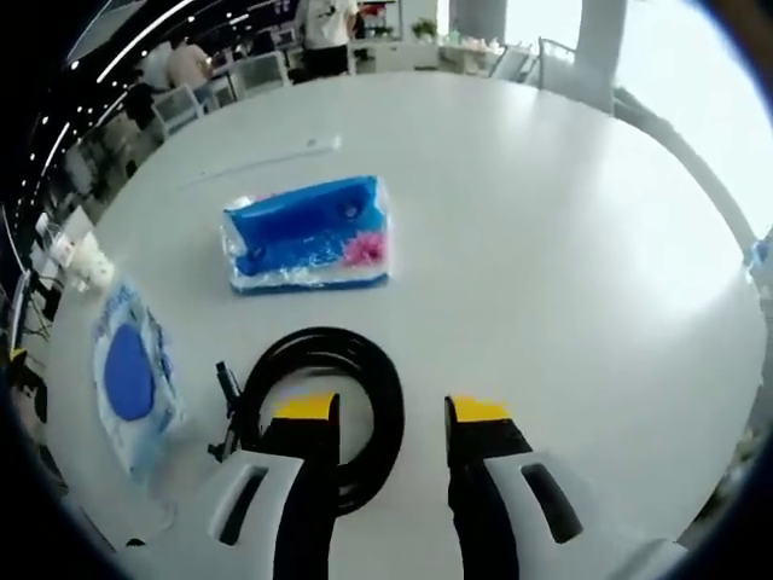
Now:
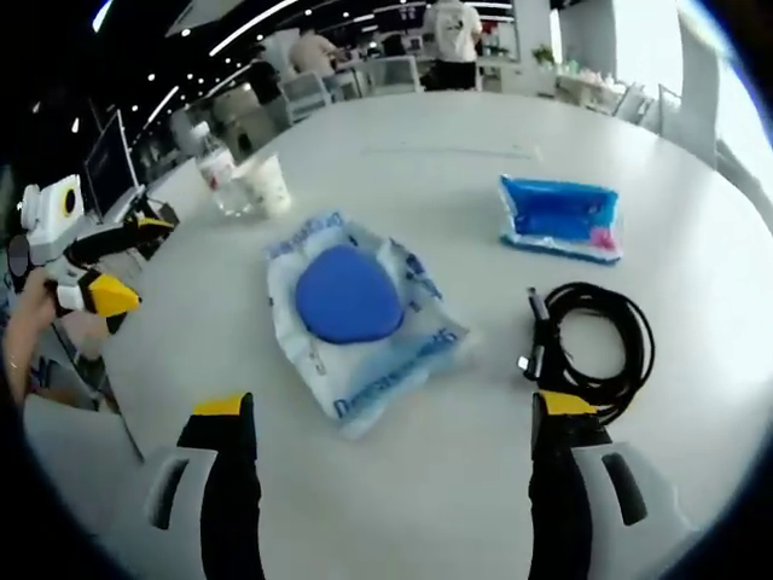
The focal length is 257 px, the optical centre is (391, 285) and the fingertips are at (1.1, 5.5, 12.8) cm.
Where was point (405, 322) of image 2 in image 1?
[154, 400]
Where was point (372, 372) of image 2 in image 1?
[141, 447]
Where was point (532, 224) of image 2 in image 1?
[267, 257]
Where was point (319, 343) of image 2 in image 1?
[119, 421]
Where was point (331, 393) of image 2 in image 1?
[127, 463]
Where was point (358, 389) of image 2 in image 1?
[136, 460]
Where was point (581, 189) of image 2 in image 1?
[323, 190]
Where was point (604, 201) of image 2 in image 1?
[361, 195]
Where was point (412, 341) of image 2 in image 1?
[157, 419]
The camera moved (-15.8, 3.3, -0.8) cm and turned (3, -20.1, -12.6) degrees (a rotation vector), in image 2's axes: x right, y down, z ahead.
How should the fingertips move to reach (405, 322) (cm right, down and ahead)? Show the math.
In image 1: (154, 400)
Lens distortion: too large to triangulate
Depth: about 17.9 cm
Right of the camera = (x - centre x) * depth / focal length = (405 - 391) * 17.9 / 257 = 1.0 cm
Down from the camera = (y - centre y) * depth / focal length = (322 - 285) * 17.9 / 257 = 2.6 cm
From the fingertips = (right, down, depth) - fingertips = (1.0, 2.6, 17.9) - (1.1, 5.5, 12.8) = (-0.1, -2.9, 5.1) cm
If I closed now, would that point be between the fingertips? no
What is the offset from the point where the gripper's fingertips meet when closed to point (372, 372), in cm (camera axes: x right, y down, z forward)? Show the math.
In image 1: (141, 447)
Lens distortion: too large to triangulate
Depth: about 15.8 cm
Right of the camera: about -1.2 cm
Down from the camera: about 5.6 cm
From the fingertips = (right, down, depth) - fingertips = (-1.2, 5.6, 15.8) - (1.1, 5.5, 12.8) = (-2.3, 0.1, 3.0) cm
If I closed now, would that point be between the fingertips? no
